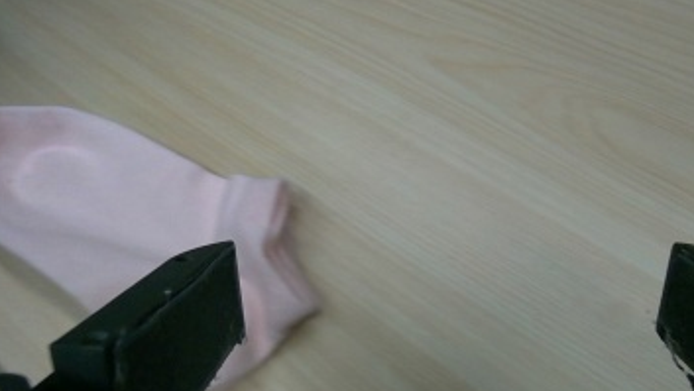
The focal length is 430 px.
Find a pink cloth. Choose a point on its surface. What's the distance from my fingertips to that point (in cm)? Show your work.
Where the fingertips would meet: at (444, 252), depth ≈ 11.2 cm
Pink cloth: at (109, 203), depth ≈ 20.6 cm
Ahead = object depth − fingertip depth = 20.6 − 11.2 = 9.4 cm
Right of the fingertips ≈ -15.5 cm
Down from the fingertips ≈ -1.8 cm
Distance = √(ahead² + right² + down²) = √(9.4² + (-15.5)² + (-1.8)²) = 18.2 cm
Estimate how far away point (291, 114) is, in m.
0.228
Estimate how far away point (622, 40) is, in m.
0.239
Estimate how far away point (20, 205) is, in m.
0.212
